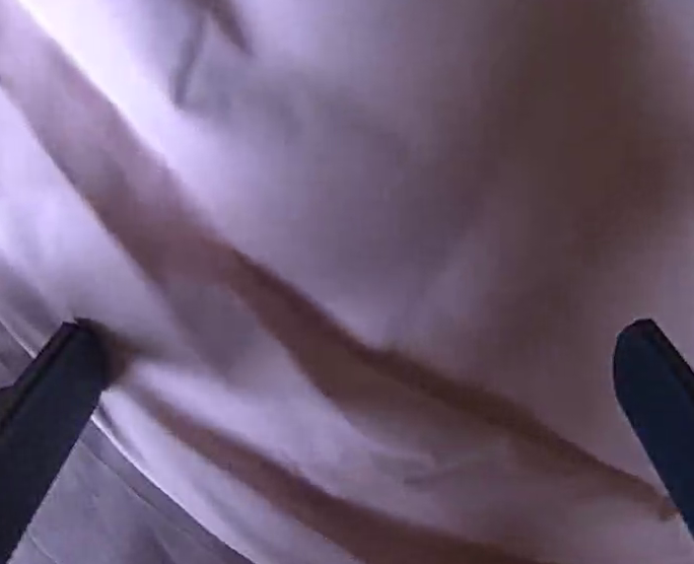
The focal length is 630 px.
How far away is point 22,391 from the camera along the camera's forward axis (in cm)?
8.5

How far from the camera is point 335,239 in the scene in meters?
0.118

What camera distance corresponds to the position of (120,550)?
0.115 m

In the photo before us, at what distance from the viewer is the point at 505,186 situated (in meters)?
0.133

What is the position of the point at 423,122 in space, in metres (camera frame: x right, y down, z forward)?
(0.015, -0.032, 0.121)

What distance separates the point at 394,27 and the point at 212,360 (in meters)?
0.074

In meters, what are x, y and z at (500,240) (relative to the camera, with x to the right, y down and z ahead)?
(0.034, -0.008, 0.134)

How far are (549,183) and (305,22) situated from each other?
0.219 ft

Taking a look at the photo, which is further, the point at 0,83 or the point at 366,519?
the point at 366,519

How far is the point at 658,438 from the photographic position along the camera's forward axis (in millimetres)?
91

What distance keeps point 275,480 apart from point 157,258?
0.158 ft

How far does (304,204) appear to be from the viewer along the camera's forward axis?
11.5 centimetres

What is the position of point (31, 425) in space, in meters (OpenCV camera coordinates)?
(-0.046, 0.023, 0.083)

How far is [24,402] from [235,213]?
0.051 m

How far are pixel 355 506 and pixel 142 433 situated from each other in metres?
0.044

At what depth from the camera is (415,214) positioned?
124 millimetres

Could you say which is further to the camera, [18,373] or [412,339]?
[412,339]

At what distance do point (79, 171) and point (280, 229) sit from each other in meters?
0.038

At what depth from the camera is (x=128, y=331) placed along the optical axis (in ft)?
0.357

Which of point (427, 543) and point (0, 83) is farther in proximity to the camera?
point (427, 543)

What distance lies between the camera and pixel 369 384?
122 mm
